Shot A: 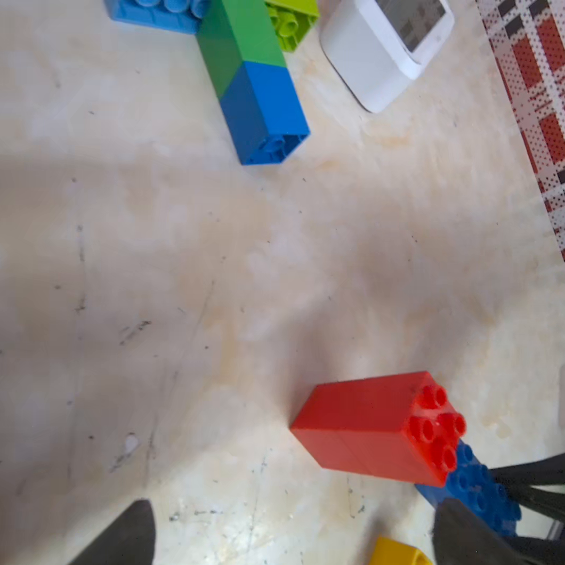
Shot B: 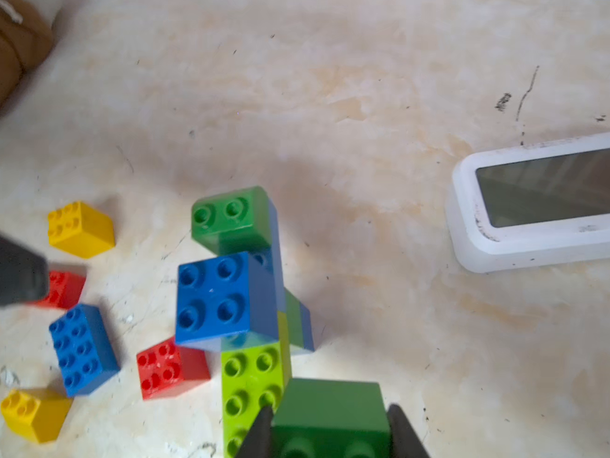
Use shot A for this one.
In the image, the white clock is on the right.
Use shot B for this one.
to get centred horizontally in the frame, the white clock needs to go left.
